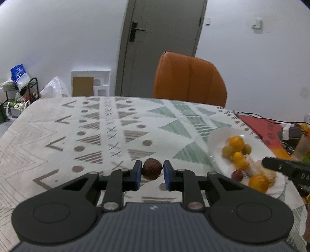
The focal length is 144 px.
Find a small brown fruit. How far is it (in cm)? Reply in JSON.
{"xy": [151, 169], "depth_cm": 13.0}
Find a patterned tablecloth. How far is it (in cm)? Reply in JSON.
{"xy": [96, 135], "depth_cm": 26.2}
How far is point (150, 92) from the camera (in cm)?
169.6
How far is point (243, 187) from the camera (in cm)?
6.8
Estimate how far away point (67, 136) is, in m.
0.242
